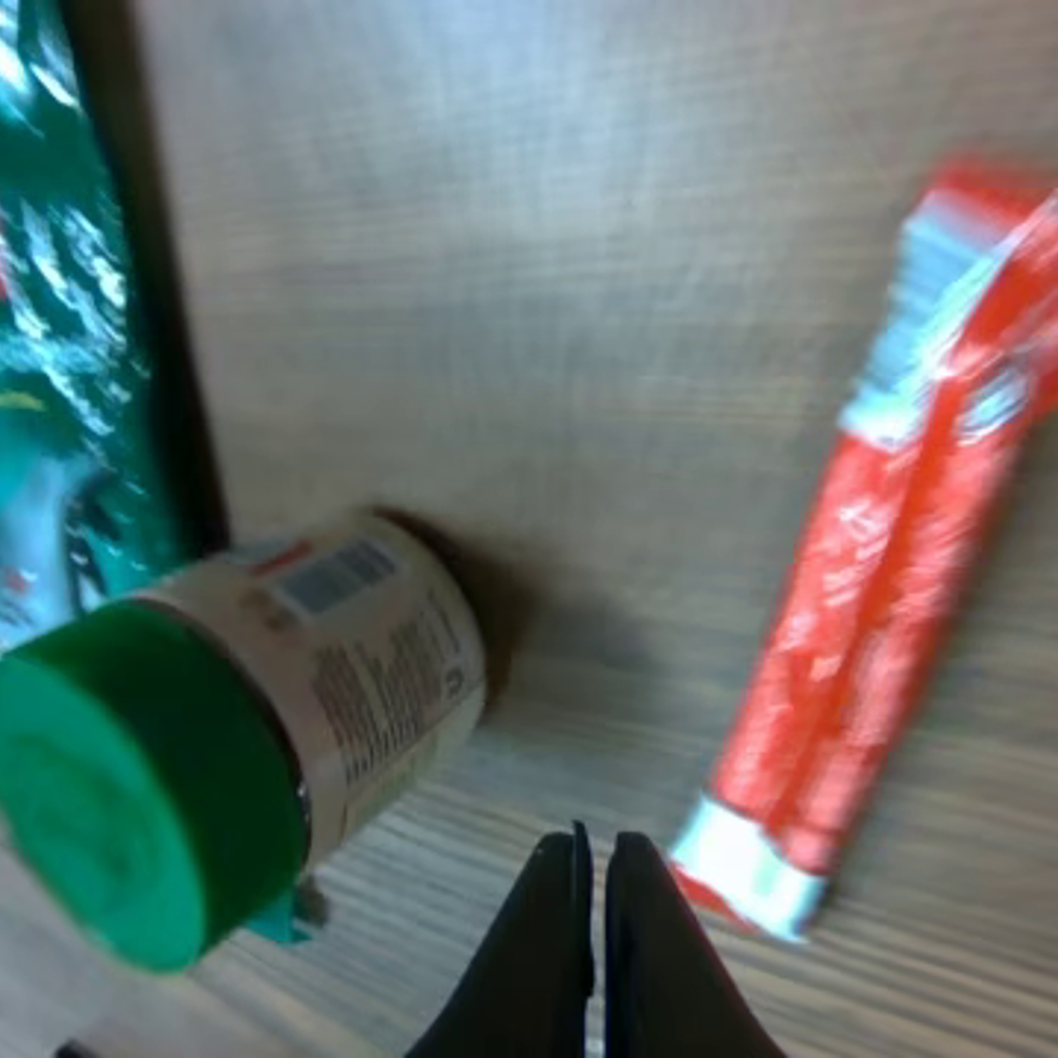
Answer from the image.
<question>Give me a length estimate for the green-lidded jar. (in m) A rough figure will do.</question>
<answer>0.10</answer>
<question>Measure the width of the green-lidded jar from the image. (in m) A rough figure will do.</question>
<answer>0.06</answer>
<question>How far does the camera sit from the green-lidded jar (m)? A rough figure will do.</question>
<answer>0.16</answer>
